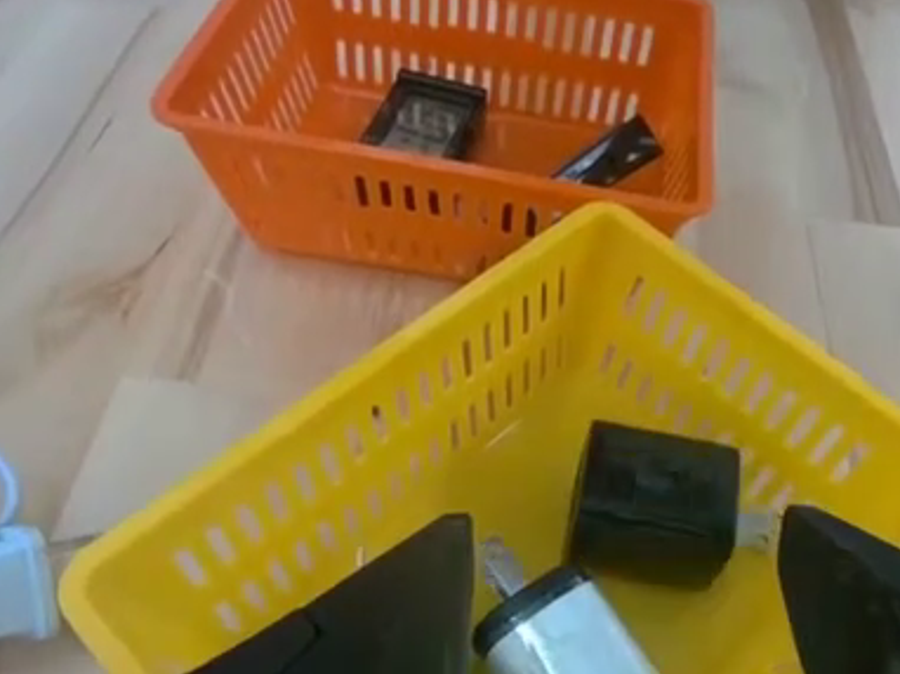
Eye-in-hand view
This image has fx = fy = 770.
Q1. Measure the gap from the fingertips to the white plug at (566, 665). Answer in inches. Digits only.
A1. 2.5

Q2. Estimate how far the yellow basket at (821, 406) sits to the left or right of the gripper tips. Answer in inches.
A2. 2.0 to the right

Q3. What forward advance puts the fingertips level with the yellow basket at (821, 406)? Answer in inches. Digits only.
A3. 3.1

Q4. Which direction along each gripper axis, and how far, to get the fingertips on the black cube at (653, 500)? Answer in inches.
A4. 0.4 to the right, 1.0 down, 2.6 forward

